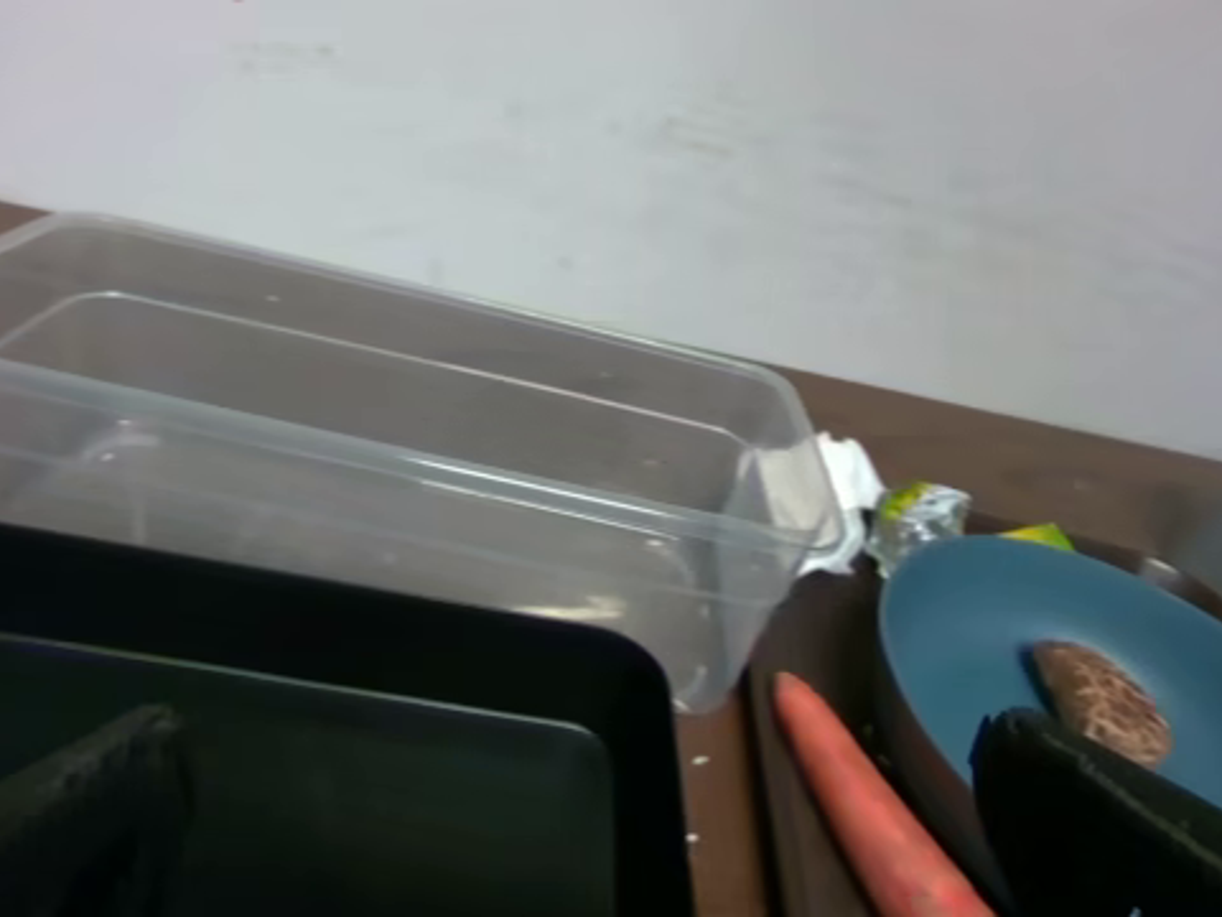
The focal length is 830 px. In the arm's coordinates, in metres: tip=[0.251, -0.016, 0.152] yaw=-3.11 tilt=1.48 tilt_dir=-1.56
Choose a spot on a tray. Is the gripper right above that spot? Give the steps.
Tray: pixel (821, 645)
Going straight down, the gripper lands: below the picture
Offset right in the picture ≈ 0.145 m
Offset up in the picture ≈ 0.208 m
Picture right, in the arm's axes = (cos(yaw), sin(yaw)) = (cos(-3.11), sin(-3.11)) = (-1.000, -0.032)
Picture up, in the arm's axes = (-sin(yaw), cos(yaw)) = (0.032, -1.000)
Move = offset right * picture right + offset up * picture up = 0.145 * (-1.000, -0.032) + 0.208 * (0.032, -1.000) = (-0.138, -0.213) m
New position = tip + move = (0.251, -0.016) + (-0.138, -0.213) = (0.113, -0.229) m
Length of the move = sqrt((-0.138)^2 + (-0.213)^2) = 0.254 m
Lined up (within 0.02 m)? 0.254 >= 0.02, so no
